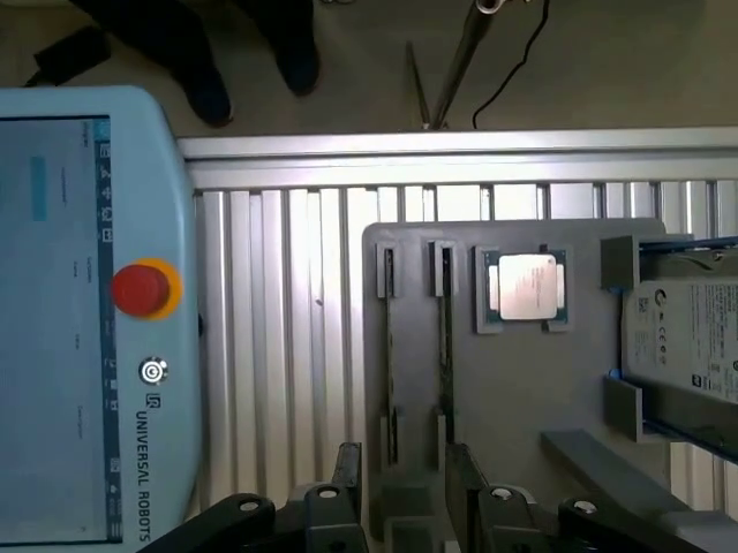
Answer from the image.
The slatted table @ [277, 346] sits 31.5 centimetres from the camera.
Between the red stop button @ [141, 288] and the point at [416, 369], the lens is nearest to the red stop button @ [141, 288].
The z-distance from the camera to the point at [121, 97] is 26.9 centimetres.
